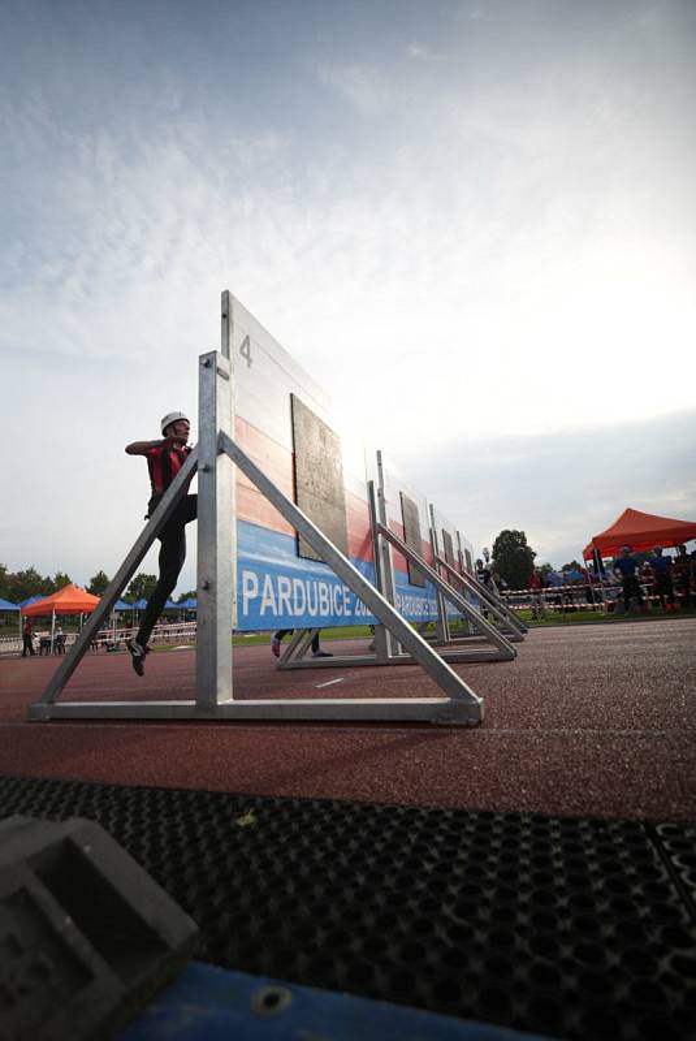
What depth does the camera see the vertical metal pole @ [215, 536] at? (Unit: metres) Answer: 2.76
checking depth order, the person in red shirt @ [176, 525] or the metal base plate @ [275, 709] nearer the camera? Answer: metal base plate
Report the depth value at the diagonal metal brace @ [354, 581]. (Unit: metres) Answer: 2.63
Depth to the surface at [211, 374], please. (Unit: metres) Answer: 2.98
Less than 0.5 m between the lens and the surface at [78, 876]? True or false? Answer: False.
